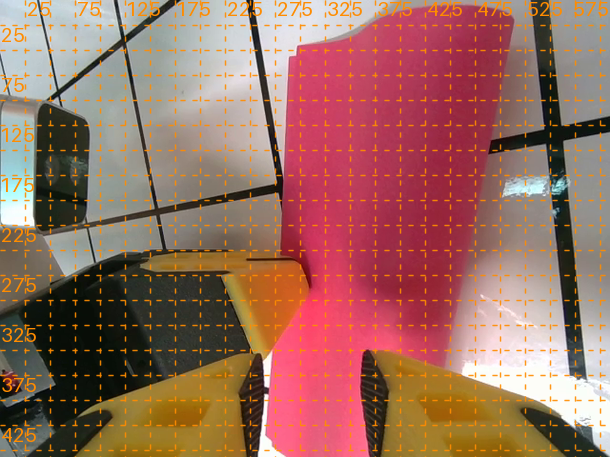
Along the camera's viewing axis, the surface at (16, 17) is 299 mm out.
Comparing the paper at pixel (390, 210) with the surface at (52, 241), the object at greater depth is the surface at (52, 241).
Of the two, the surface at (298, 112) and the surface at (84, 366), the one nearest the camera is the surface at (84, 366).
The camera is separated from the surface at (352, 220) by 135 mm.
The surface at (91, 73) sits 244 mm from the camera.
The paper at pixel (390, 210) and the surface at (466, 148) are 29 mm apart.
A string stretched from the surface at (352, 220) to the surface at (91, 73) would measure 214 mm.
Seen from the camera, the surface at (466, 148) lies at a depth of 108 mm.
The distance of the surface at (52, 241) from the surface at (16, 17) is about 183 mm.
